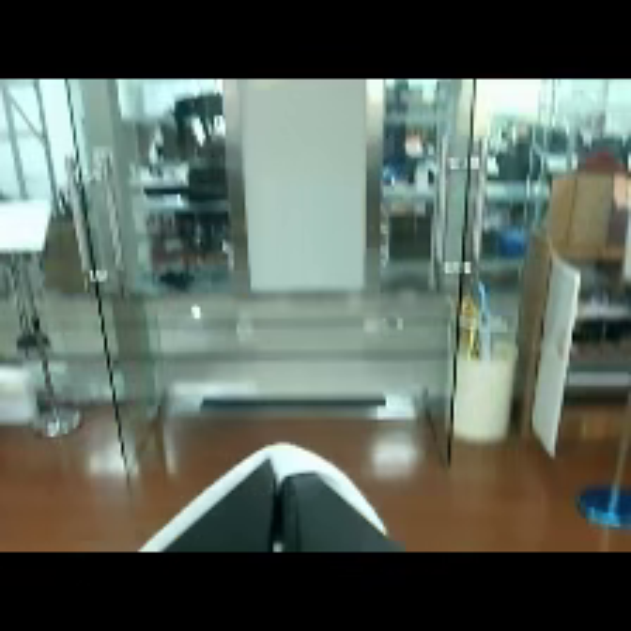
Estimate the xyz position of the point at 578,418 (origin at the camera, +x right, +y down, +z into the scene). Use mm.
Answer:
(610, 135, 1294)

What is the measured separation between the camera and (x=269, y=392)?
152.2 centimetres

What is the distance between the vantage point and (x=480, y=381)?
1.319 metres

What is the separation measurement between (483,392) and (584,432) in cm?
21.2

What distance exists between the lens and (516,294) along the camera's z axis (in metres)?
1.279

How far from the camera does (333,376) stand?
1500 mm

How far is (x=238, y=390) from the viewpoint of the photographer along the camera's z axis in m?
1.526

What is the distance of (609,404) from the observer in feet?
4.211

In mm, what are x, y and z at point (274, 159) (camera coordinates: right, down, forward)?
(1, -395, 1329)

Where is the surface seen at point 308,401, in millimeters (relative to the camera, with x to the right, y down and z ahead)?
(80, 118, 1510)

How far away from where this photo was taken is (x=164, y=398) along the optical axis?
154.1 centimetres

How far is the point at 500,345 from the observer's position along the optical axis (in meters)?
1.298

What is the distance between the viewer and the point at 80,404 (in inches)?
58.27
